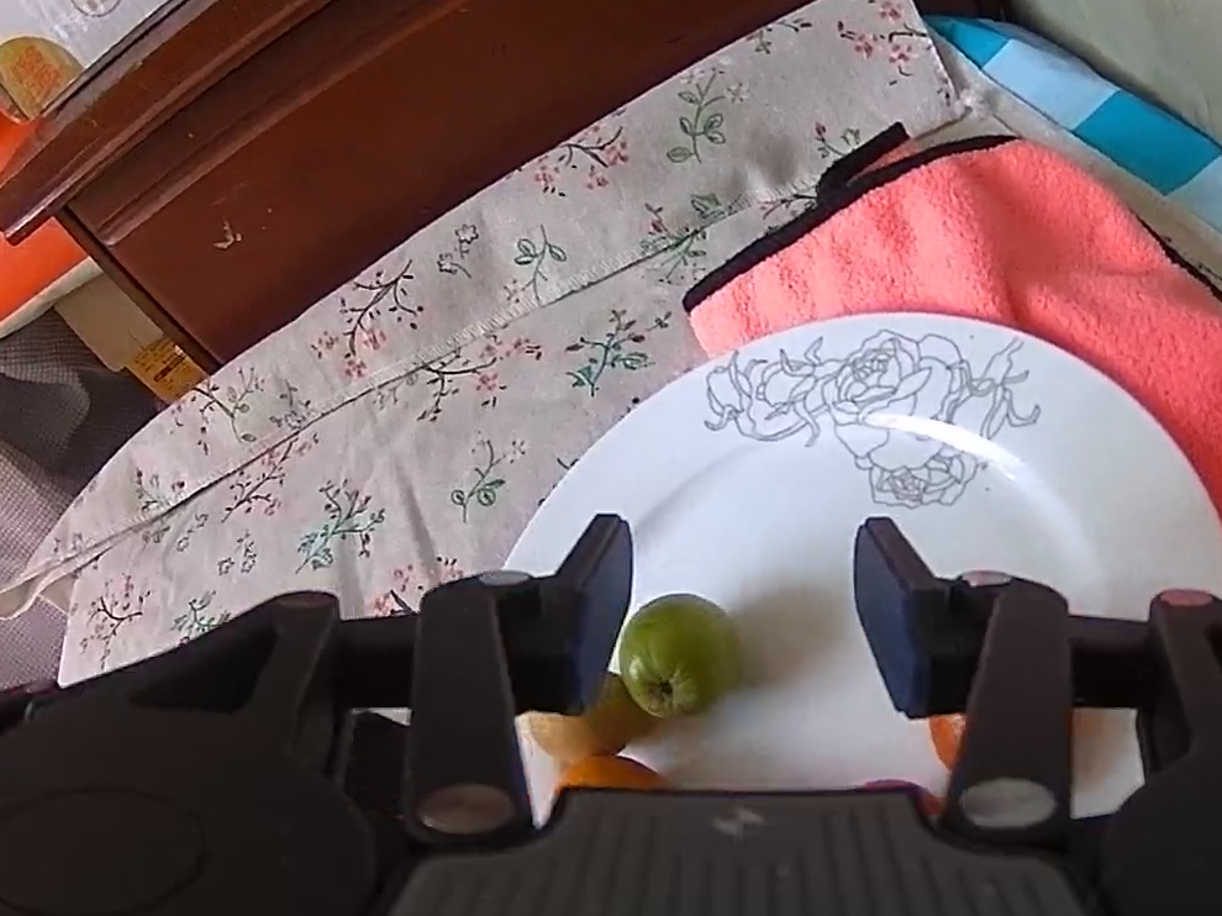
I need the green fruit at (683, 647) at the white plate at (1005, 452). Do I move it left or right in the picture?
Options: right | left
right
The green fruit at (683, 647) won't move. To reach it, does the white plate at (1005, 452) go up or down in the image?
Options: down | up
down
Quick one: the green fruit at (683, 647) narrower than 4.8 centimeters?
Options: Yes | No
Yes
